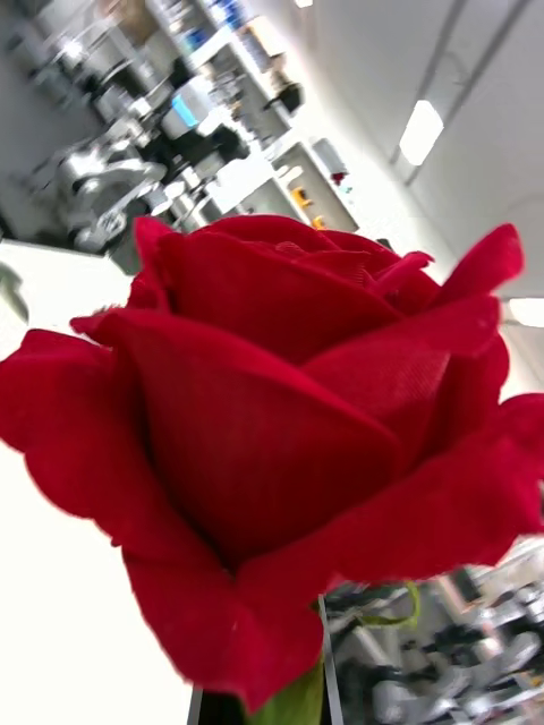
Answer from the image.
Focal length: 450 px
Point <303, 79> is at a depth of 17.8 ft.
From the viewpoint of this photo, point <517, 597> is 6.1 ft away.
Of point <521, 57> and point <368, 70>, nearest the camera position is point <521, 57>.
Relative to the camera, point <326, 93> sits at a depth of 17.8 ft.
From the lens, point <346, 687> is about 7.0 ft away.
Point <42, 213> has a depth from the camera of 7.4 ft.
